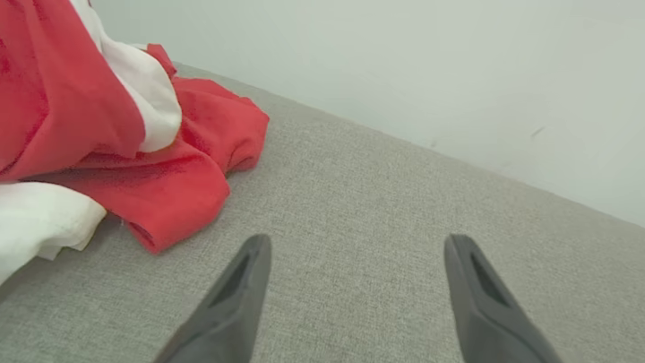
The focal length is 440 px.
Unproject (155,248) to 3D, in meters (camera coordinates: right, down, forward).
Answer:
(-0.074, 0.030, 0.200)

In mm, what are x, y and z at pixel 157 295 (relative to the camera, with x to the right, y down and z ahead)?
(-71, 49, 192)

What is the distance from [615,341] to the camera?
234mm

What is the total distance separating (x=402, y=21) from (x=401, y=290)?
36.7cm

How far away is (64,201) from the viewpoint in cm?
17.8

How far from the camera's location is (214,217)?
0.22 metres

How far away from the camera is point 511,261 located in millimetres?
270

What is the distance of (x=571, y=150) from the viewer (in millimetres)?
537

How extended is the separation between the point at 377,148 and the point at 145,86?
206 millimetres

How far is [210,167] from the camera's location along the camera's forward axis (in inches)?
9.17

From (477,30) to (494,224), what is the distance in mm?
279

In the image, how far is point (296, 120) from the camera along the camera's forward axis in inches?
14.35

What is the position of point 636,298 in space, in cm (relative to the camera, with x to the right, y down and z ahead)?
(21.0, 7.9, 27.5)

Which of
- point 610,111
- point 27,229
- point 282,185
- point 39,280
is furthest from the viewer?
point 610,111

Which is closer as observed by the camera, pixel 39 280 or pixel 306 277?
pixel 39 280

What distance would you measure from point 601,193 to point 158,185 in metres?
0.56

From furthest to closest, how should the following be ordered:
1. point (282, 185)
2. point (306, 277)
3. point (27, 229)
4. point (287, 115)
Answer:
point (287, 115) > point (282, 185) > point (306, 277) > point (27, 229)

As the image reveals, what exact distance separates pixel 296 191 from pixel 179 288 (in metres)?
0.10

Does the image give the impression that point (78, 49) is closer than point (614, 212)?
Yes

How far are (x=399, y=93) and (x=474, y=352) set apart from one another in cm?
48.7

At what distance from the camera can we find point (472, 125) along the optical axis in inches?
21.49

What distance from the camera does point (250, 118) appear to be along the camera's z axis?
27.6 centimetres

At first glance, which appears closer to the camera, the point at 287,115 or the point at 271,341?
the point at 271,341
